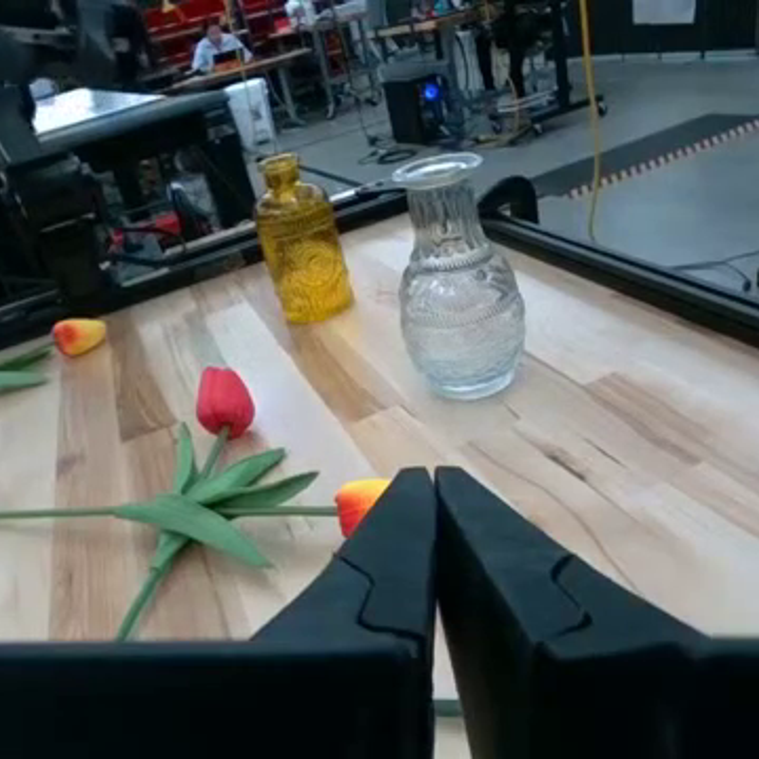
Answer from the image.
In the wrist view, how should the gripper be shifted to sit in line with the green stem at pixel (108, 509)? Measure in inches. Count right and down as positive. Answer: [-6.0, +5.4]
Sideways adjustment for the red tulip at pixel (224, 410)? Measure in inches. Positive means right. Answer: -3.9
Could you tell me how far to the left or right the yellow bottle is from the fingers? Measure in inches. Positive means right. Answer: -2.7
